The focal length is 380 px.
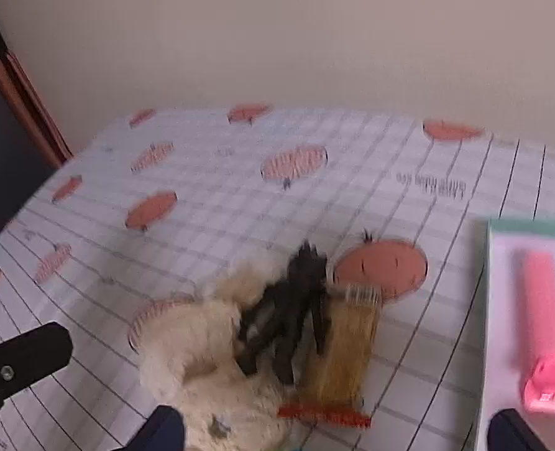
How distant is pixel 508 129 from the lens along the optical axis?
1.272 ft

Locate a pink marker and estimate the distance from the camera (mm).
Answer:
[544, 328], 176 mm

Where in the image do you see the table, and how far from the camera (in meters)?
[388,185], 0.346 meters

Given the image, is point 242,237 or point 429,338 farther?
point 242,237

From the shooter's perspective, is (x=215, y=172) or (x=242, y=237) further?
(x=215, y=172)

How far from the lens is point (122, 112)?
0.953m

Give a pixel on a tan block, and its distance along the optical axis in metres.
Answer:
(345, 353), 0.213 metres

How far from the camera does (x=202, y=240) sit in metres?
0.372

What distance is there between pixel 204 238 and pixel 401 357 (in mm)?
224

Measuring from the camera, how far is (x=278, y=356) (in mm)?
204

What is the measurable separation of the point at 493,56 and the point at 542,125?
9.9 centimetres

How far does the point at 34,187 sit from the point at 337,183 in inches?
59.07

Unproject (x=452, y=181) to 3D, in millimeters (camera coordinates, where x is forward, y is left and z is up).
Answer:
(324, -158, 45)

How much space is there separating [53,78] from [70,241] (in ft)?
3.223

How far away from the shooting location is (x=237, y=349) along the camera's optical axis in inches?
9.11

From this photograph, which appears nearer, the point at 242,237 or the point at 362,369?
the point at 362,369

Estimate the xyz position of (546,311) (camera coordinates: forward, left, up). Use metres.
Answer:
(0.182, -0.159, -0.045)

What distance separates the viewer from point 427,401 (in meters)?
0.196

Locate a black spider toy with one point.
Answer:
(289,315)

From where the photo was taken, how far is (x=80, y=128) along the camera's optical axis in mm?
1244

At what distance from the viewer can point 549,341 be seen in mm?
167

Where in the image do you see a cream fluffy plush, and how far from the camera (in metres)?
[214, 377], 0.211 metres
